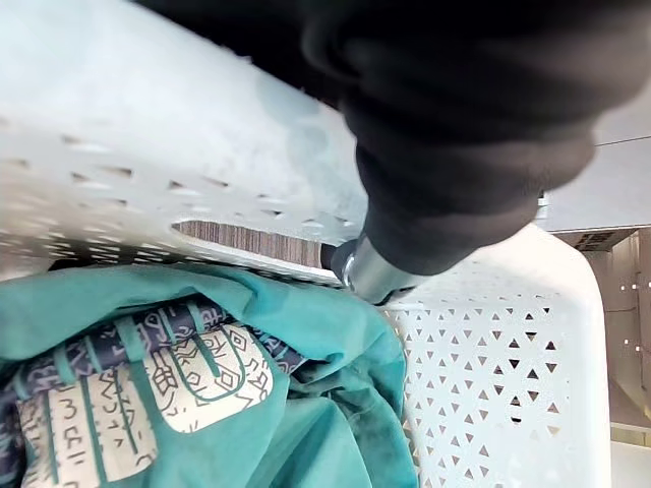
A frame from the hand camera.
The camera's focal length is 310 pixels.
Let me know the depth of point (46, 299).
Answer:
10.2 centimeters
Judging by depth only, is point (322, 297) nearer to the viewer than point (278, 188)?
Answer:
no
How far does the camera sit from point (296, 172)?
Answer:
7.0 centimeters
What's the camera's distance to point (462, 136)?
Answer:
4.8 centimeters
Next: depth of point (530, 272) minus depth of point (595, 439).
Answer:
-4.1 centimeters
